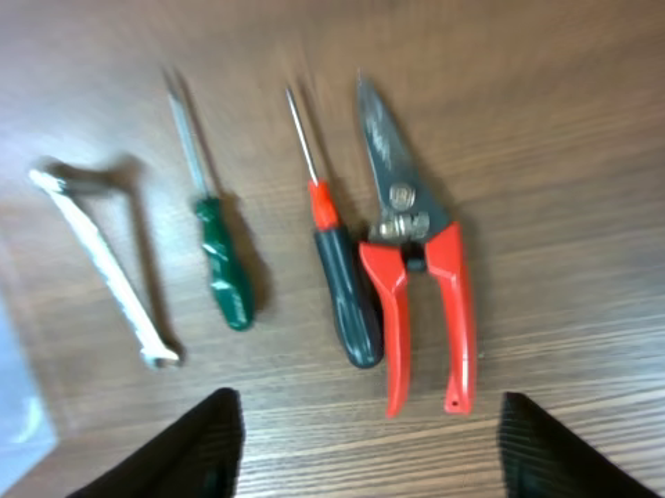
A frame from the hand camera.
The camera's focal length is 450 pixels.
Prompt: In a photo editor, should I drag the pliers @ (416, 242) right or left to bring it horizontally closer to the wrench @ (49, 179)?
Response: Left.

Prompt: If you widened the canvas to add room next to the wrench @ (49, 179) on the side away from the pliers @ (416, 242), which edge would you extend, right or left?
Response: Left.

